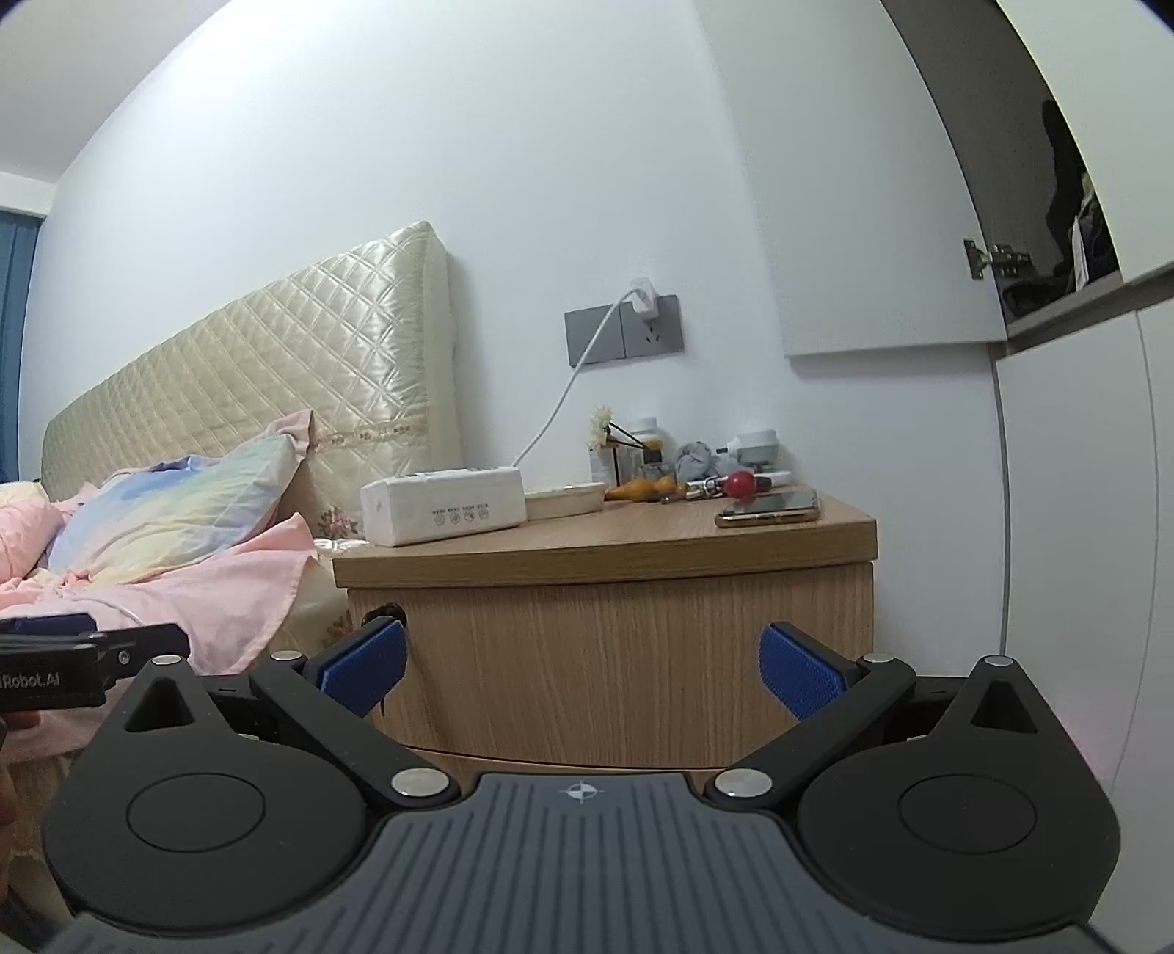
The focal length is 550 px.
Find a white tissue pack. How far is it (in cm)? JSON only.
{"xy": [445, 507], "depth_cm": 45.7}
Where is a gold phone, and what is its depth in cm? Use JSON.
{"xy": [766, 511], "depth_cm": 33.4}
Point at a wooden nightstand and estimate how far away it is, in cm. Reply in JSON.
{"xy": [608, 558], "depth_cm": 33.9}
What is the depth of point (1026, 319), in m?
0.511
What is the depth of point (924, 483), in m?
0.662
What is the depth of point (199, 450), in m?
0.852
